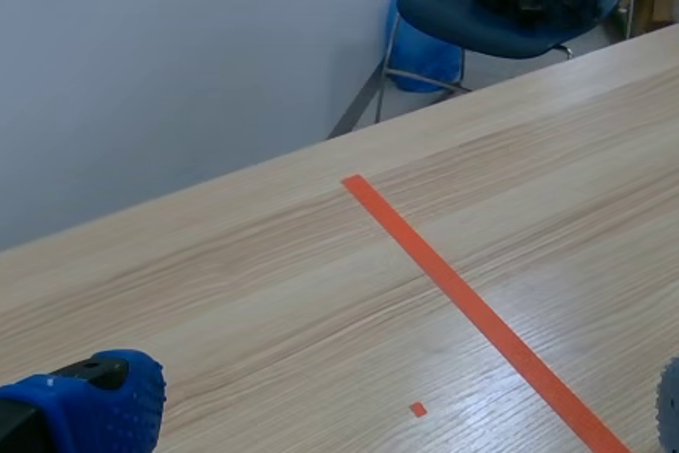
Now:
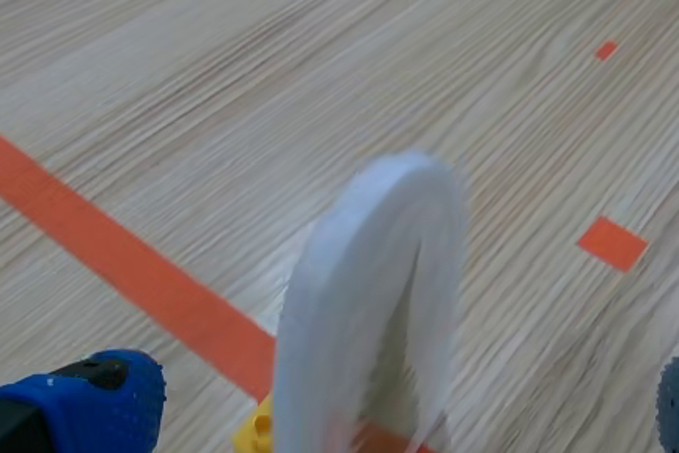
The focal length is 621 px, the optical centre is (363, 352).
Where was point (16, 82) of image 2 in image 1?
[437, 218]
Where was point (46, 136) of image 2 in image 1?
[451, 251]
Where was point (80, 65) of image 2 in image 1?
[469, 215]
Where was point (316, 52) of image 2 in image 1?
[596, 235]
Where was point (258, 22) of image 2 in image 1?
[566, 210]
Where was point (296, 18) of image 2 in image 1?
[587, 212]
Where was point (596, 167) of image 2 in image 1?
out of view
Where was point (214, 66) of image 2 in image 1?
[539, 232]
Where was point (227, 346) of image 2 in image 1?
[532, 374]
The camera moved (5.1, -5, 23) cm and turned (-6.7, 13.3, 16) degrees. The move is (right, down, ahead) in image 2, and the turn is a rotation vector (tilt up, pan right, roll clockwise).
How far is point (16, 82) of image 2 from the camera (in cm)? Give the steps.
In image 1: (437, 218)
Lens distortion: small
With the camera's turn undone = (437, 218) rotated by (6.7, -13.3, -16) degrees = (242, 144)
Shift in x = 242 - 16 = 226 px
Pixels from centre = 242 - 363 = -121 px
Depth = (focal length · move right - pixels from centre · move ahead) / shift = (621 · 5.1 - (-121) · 23) / 226 = (3167.1 - (-2783)) / 226 = 5950.1 / 226 = 26.3 cm
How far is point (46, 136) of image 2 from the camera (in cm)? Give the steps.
In image 1: (451, 251)
Lens distortion: small
With the camera's turn undone = (451, 251) rotated by (6.7, -13.3, -16) degrees = (266, 175)
Shift in x = 266 - 46 = 220 px
Pixels from centre = 266 - 363 = -97 px
Depth = (focal length · move right - pixels from centre · move ahead) / shift = (621 · 5.1 - (-97) · 23) / 220 = (3167.1 - (-2231)) / 220 = 5398.1 / 220 = 24.5 cm
